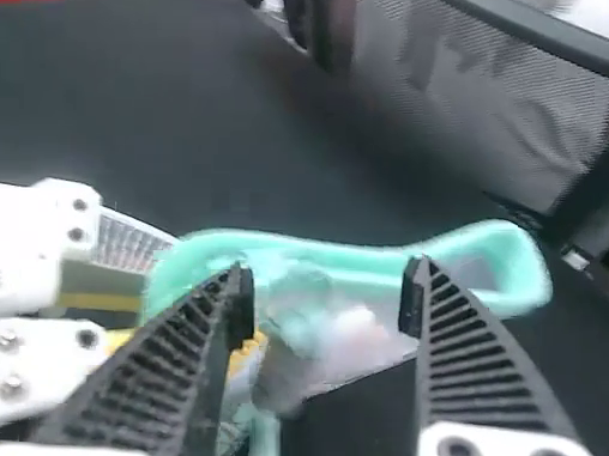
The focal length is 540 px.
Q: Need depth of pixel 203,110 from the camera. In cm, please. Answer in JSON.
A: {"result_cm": 53.4}
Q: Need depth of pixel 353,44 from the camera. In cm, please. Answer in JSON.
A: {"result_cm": 76.9}
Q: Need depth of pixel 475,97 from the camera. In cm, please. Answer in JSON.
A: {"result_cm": 67.7}
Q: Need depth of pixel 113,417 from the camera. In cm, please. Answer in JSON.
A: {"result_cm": 8.9}
